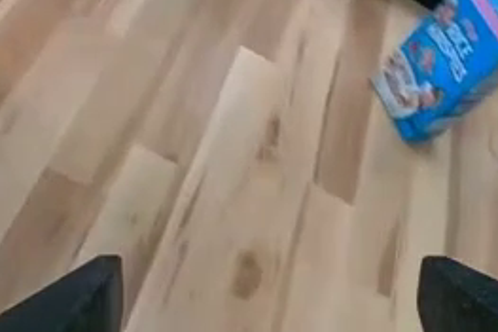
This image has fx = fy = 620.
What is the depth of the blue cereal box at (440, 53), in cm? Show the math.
True span ≈ 8.2 cm
Endpoints: (418, 24), (478, 101)
Apparent span = √((478 - 418)² + (101 - 24)²) = 98 px
Depth = focal length × true span / apparent span = 620 × 8.2 / 98 = 51.9 cm
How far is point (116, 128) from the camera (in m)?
0.43
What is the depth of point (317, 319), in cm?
42.5
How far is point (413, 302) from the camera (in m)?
0.47
